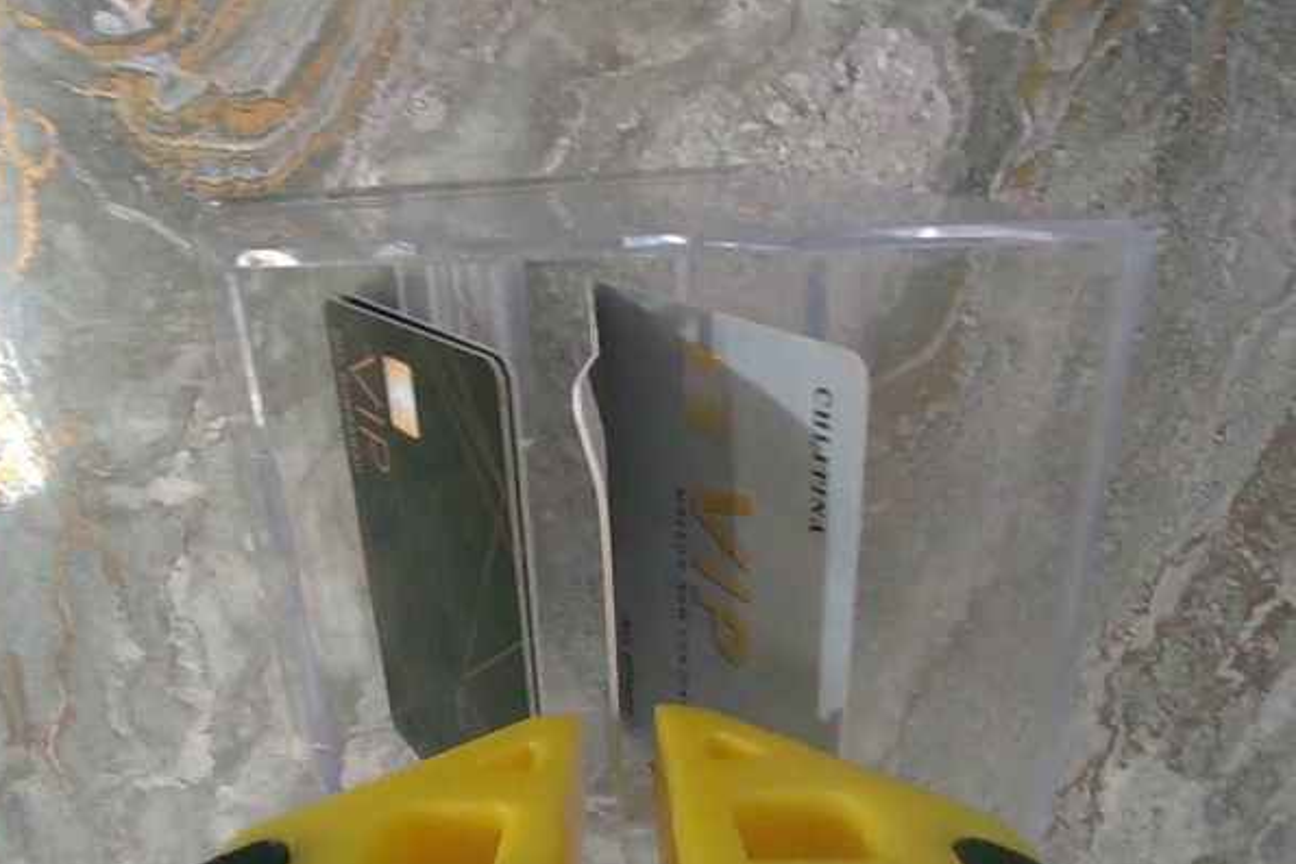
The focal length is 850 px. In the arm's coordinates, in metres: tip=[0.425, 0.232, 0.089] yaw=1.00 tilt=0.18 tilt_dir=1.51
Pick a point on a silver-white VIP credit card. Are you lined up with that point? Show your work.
Silver-white VIP credit card: pixel (741, 532)
Where the gripper would land: (547, 477)
Gap right in the picture ≈ 0.018 m
Gap up in the picture ≈ 0.016 m, ignoring height (the point only appears below the landing spot because of the viewpoint)
Picture right, in the arm's axes = (cos(yaw), sin(yaw)) = (cos(1.00), sin(1.00)) = (0.540, 0.841)
Picture up, in the arm's axes = (-sin(yaw), cos(yaw)) = (-0.841, 0.540)
Move = gap right × picture right + gap up × picture up = 0.018 × (0.540, 0.841) + 0.016 × (-0.841, 0.540) = (-0.004, 0.024) m
New position = tip + move = (0.425, 0.232) + (-0.004, 0.024) = (0.421, 0.256) m
Distance to move = √((-0.004)² + 0.024²) = 0.024 m
Lined up (within 0.02 m)? 0.024 ≥ 0.02, so no
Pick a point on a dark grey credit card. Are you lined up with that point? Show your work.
Dark grey credit card: pixel (432, 542)
Where the gripper would land: (547, 477)
Gap right in the picture ≈ -0.020 m
Gap up in the picture ≈ 0.005 m, ignoring height (the point only appears below the landing spot because of the viewpoint)
Picture right, in the arm's axes = (cos(yaw), sin(yaw)) = (cos(1.00), sin(1.00)) = (0.540, 0.841)
Picture up, in the arm's axes = (-sin(yaw), cos(yaw)) = (-0.841, 0.540)
Move = gap right × picture right + gap up × picture up = -0.020 × (0.540, 0.841) + 0.005 × (-0.841, 0.540) = (-0.015, -0.014) m
New position = tip + move = (0.425, 0.232) + (-0.015, -0.014) = (0.410, 0.218) m
Distance to move = √((-0.015)² + (-0.014)²) = 0.021 m
Lined up (within 0.02 m)? 0.021 ≥ 0.02, so no
